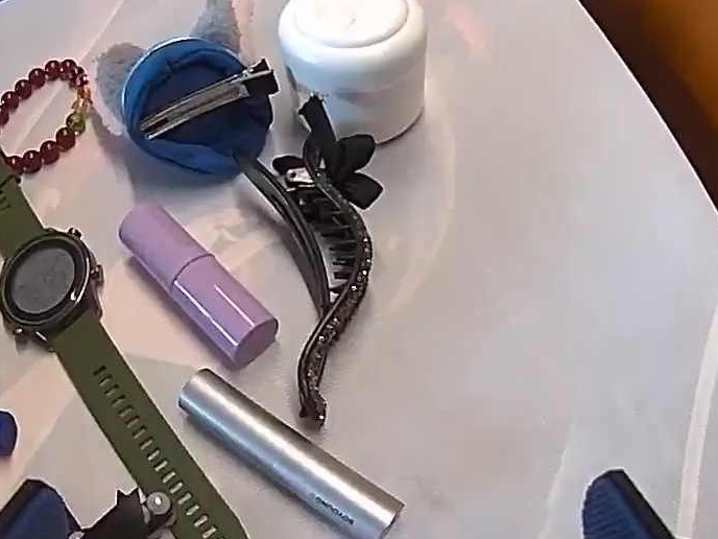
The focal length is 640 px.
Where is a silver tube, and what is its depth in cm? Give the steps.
Pixel: (288, 458)
Opposite edges: (182, 386), (390, 531)
Apparent size = sqrt((390 - 182)^2 + (531 - 386)^2) = 254 px
True size: about 8.6 cm
Distance from the camera = focal length * true size / apparent size = 640 * 8.6 / 254 = 21.7 cm
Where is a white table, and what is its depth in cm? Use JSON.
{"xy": [585, 337], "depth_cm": 23.0}
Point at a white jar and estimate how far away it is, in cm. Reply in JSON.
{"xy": [356, 55], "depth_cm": 22.4}
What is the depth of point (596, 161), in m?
0.263
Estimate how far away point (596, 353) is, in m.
0.227
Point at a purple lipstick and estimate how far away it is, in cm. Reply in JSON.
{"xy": [199, 285], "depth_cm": 22.9}
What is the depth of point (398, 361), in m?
0.233
